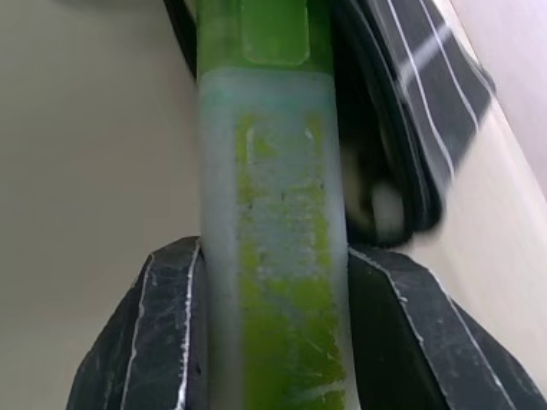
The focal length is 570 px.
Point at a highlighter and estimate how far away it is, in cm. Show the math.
Position in the image: (272, 225)
Edge pixels: (201, 229), (344, 224)
Span in pixels = √((344 - 201)² + (229 - 224)²) = 143 px
Physical span ≈ 2.3 cm
Depth = focal length · physical span / span in pixels = 570 · 2.3 / 143 = 9.2 cm
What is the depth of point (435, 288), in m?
0.076
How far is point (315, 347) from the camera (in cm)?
8.5
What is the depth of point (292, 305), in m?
0.086
